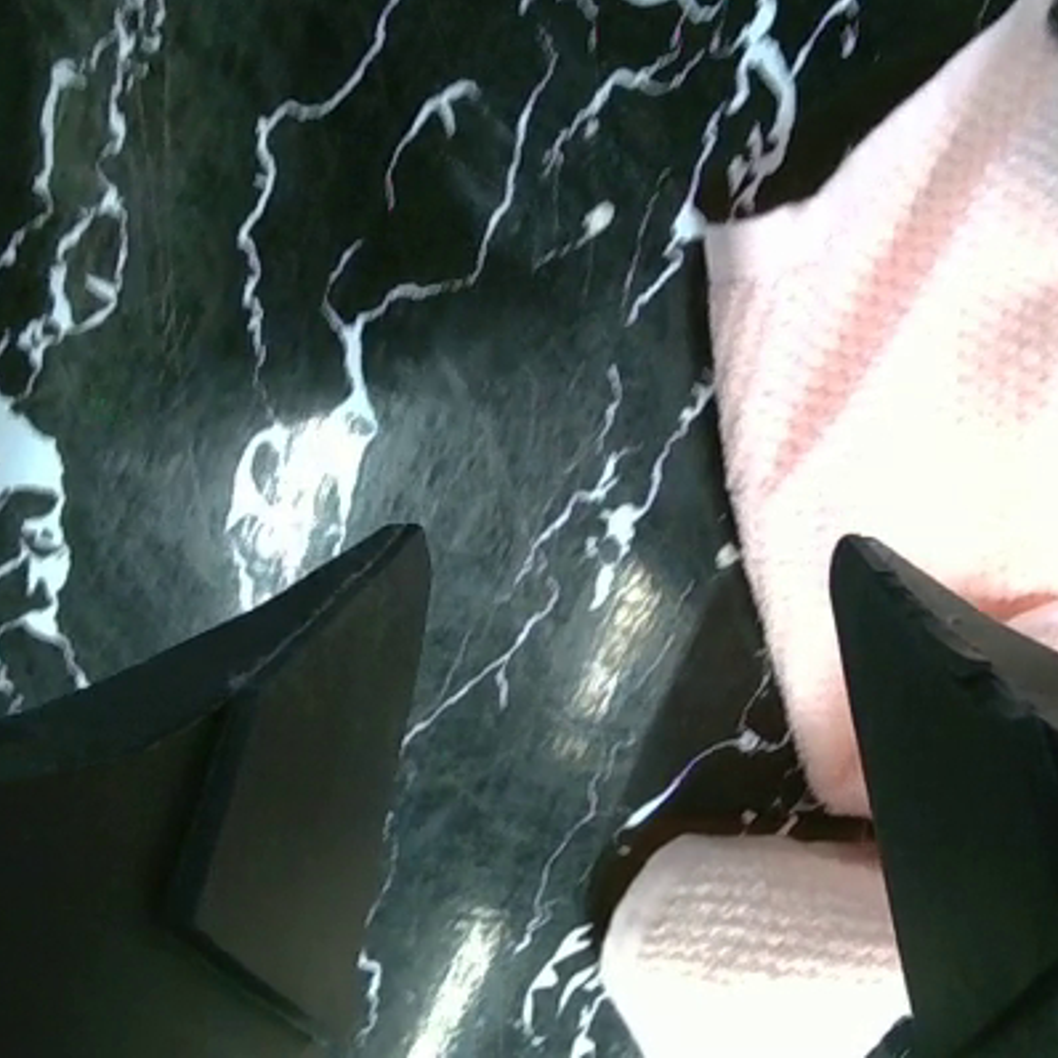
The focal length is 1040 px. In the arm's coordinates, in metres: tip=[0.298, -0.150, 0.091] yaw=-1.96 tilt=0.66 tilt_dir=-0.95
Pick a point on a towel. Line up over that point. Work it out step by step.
Towel: pixel (960, 338)
Where the gripper would land: (484, 408)
Error right in the image ≈ 0.110 m
Error up in the image ≈ 0.011 m
Image right, in the arm's axes = (cos(yaw), sin(yaw)) = (cos(-1.96), sin(-1.96)) = (-0.379, -0.925)
Image up, in the arm's axes = (-sin(yaw), cos(yaw)) = (0.925, -0.379)
Move = error right * image right + error up * image up = 0.110 * (-0.379, -0.925) + 0.011 * (0.925, -0.379) = (-0.032, -0.106) m
New position = tip + move = (0.298, -0.150) + (-0.032, -0.106) = (0.266, -0.256) m
Distance to move = sqrt((-0.032)^2 + (-0.106)^2) = 0.111 m
Already lined up (within 0.02 m)? 0.111 >= 0.02, so no
